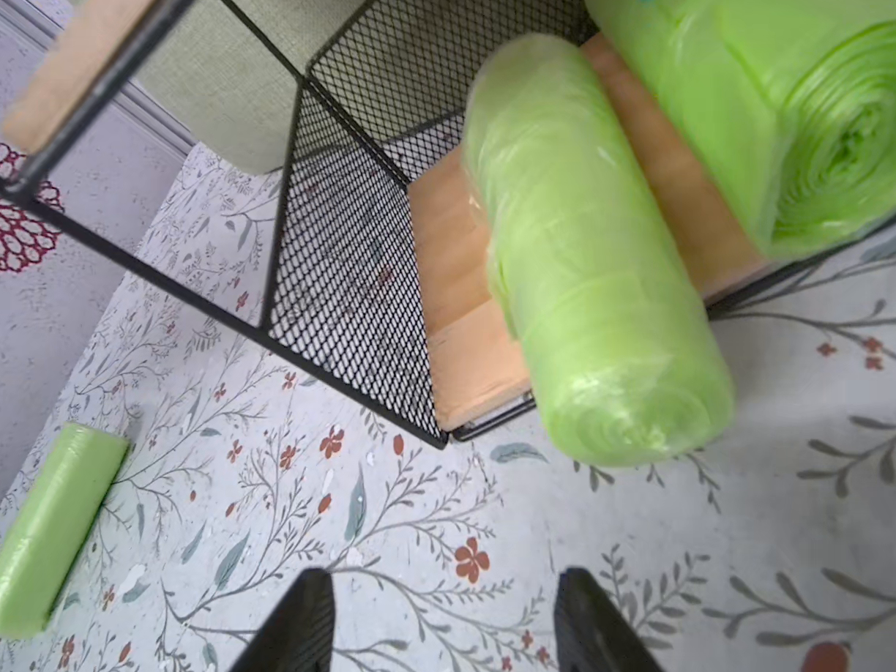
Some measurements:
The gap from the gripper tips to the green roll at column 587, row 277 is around 3.0 in.
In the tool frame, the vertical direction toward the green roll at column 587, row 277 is up.
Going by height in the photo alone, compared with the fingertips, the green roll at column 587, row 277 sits higher.
